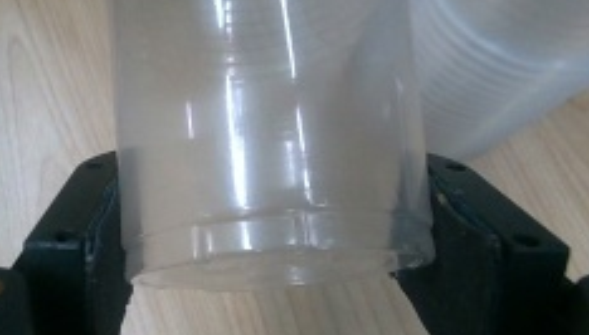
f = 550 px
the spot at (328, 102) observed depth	7.6 cm
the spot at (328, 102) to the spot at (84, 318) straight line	4.4 cm
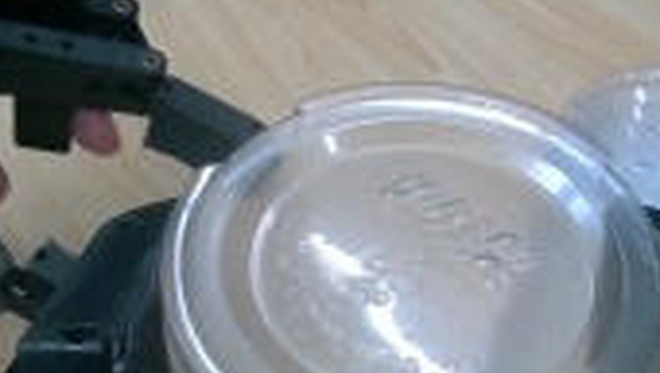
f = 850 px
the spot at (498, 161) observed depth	9.3 cm
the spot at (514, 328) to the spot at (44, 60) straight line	18.8 cm
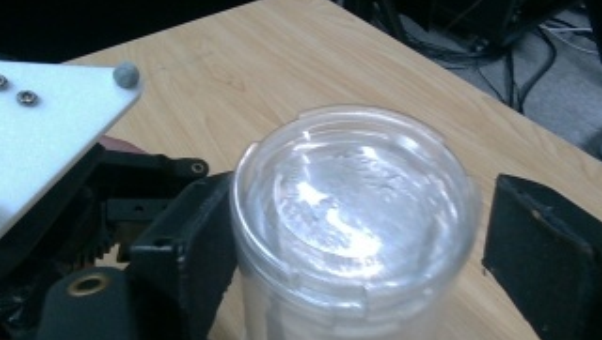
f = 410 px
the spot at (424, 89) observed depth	42.2 cm
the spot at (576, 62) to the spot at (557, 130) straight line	45.7 cm
